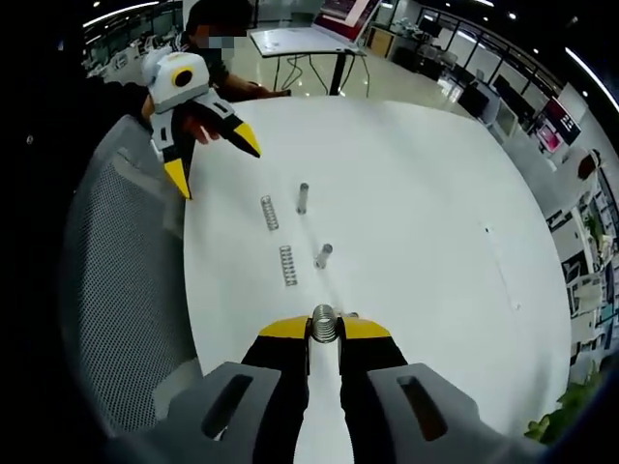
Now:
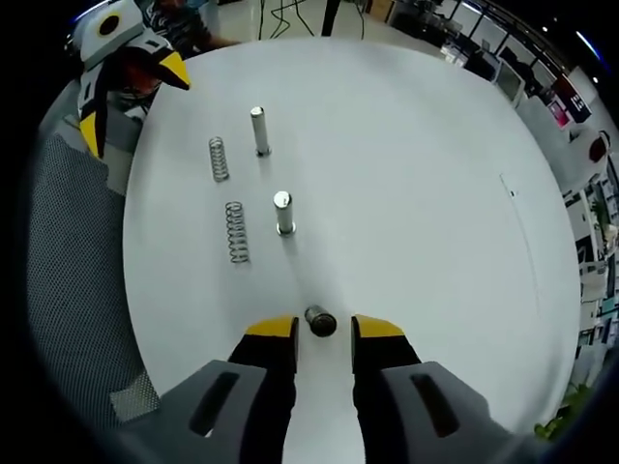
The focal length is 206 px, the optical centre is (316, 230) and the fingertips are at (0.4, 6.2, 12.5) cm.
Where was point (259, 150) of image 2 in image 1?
[300, 208]
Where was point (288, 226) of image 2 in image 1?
[323, 263]
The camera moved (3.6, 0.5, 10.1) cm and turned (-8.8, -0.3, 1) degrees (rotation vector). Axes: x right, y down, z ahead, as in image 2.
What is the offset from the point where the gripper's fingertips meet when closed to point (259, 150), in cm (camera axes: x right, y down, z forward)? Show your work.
Same point in image 1: (300, 208)
Lens distortion: too large to triangulate
Depth: about 19.1 cm
Right of the camera: about -5.8 cm
Down from the camera: about -8.1 cm
Offset = (right, down, depth) - fingertips = (-5.8, -8.1, 19.1) - (0.4, 6.2, 12.5) = (-6.2, -14.3, 6.6) cm
Would the fingertips close on that exact spot? no
